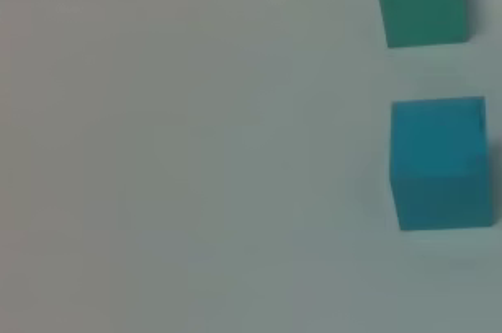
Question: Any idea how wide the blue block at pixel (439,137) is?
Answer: Around 1.5 inches

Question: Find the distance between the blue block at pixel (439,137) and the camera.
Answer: Around 15.1 inches

